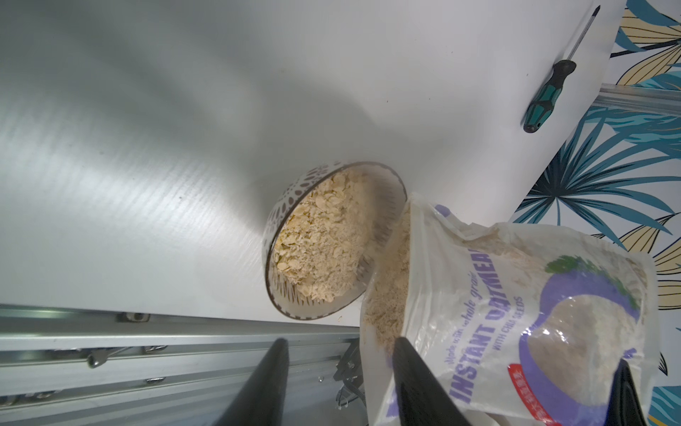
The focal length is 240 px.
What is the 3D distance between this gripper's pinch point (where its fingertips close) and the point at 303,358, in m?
0.246

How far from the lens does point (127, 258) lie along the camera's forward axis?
13.7 cm

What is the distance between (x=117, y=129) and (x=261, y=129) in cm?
6.8

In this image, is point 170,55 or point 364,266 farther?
point 364,266

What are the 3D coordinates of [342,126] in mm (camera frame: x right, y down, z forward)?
(3, -62, 184)

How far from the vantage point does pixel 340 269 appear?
184 mm

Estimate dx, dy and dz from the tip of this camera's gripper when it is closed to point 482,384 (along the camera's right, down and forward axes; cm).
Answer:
(8.5, 4.5, 4.6)

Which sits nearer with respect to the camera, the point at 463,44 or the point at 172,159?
the point at 172,159

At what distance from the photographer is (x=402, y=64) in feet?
0.626

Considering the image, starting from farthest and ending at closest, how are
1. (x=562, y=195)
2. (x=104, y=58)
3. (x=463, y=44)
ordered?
(x=562, y=195)
(x=463, y=44)
(x=104, y=58)

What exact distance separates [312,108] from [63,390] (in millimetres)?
230

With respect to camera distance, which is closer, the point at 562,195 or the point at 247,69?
the point at 247,69

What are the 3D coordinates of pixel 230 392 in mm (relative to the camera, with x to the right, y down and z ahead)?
(-112, 172, 243)

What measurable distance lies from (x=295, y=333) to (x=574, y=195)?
73.3 centimetres

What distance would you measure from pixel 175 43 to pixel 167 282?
0.131m

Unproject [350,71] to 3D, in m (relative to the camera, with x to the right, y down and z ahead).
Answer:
(0.008, -0.092, 0.168)

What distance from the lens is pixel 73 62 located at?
0.311 feet

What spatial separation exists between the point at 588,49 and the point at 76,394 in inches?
30.43

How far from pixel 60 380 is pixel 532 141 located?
2.179ft

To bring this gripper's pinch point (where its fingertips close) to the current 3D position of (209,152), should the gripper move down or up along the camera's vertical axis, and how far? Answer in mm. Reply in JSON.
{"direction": "up", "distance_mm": 83}

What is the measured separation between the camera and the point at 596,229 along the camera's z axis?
21.62 inches

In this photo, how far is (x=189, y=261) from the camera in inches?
6.29

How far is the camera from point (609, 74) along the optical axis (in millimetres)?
577

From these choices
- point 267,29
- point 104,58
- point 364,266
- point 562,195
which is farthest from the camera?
point 562,195

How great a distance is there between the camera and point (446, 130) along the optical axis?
0.885 ft

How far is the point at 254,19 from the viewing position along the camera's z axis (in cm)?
12.3

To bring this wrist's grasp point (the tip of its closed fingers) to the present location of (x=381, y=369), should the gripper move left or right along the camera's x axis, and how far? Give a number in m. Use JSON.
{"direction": "right", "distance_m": 0.025}
